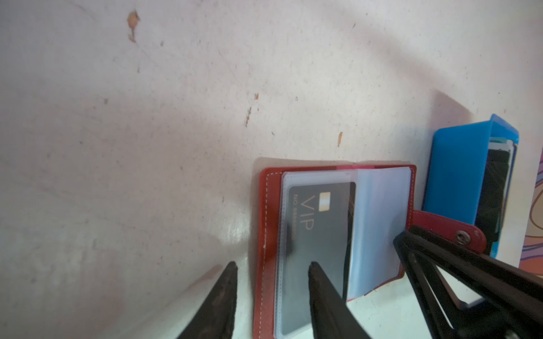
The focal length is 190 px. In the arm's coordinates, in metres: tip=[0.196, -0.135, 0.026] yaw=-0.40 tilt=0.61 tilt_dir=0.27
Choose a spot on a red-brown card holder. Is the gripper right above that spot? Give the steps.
Red-brown card holder: at (268, 220)
Where the gripper would land: (262, 265)
Offset right in the image ≈ 0.003 m
Offset up in the image ≈ 0.023 m
Image right, in the arm's axes = (cos(yaw), sin(yaw)) = (cos(-0.40), sin(-0.40)) = (0.921, -0.389)
Image up, in the arm's axes = (-sin(yaw), cos(yaw)) = (0.389, 0.921)
Move = offset right * image right + offset up * image up = 0.003 * (0.921, -0.389) + 0.023 * (0.389, 0.921) = (0.012, 0.020) m
Goal = tip + move = (0.196, -0.135) + (0.012, 0.020) = (0.208, -0.115) m
Distance to move = sqrt(0.012^2 + 0.020^2) = 0.023 m
Lined up (within 0.02 m)? 0.023 >= 0.02, so no
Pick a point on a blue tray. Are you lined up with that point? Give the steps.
Blue tray: at (456, 176)
Where the gripper would land: (262, 265)
Offset right in the image ≈ 0.183 m
Offset up in the image ≈ 0.035 m
Image right, in the arm's axes = (cos(yaw), sin(yaw)) = (cos(-0.40), sin(-0.40)) = (0.921, -0.389)
Image up, in the arm's axes = (-sin(yaw), cos(yaw)) = (0.389, 0.921)
Move = offset right * image right + offset up * image up = 0.183 * (0.921, -0.389) + 0.035 * (0.389, 0.921) = (0.182, -0.039) m
Goal = tip + move = (0.196, -0.135) + (0.182, -0.039) = (0.378, -0.174) m
Distance to move = sqrt(0.182^2 + (-0.039)^2) = 0.186 m
Lined up (within 0.02 m)? 0.186 >= 0.02, so no
